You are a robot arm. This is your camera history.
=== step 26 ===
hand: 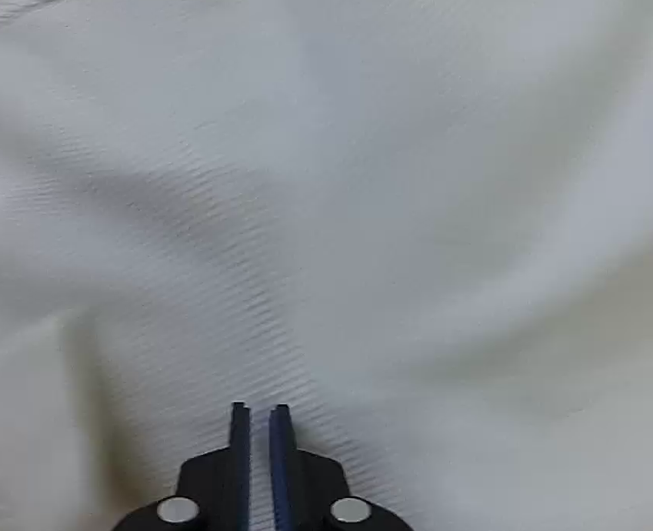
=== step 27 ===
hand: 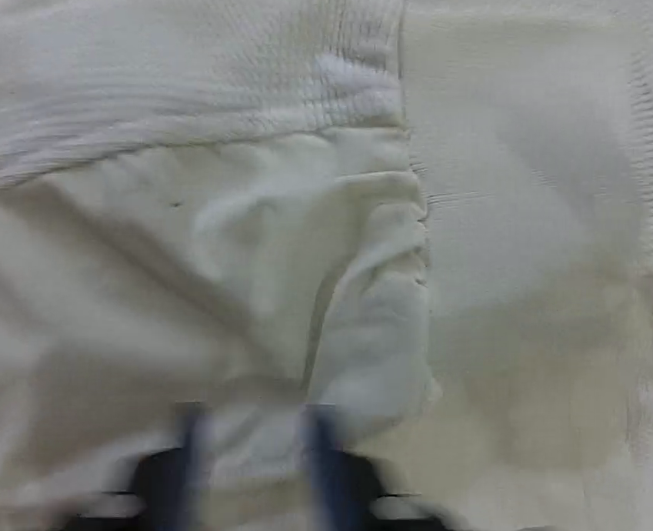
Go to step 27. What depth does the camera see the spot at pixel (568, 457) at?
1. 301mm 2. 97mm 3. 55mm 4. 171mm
4
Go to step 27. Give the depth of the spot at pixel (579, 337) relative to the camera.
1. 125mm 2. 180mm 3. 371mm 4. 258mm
2
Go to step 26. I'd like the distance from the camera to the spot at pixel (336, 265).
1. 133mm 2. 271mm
1
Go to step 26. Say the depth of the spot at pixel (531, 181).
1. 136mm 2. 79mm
1
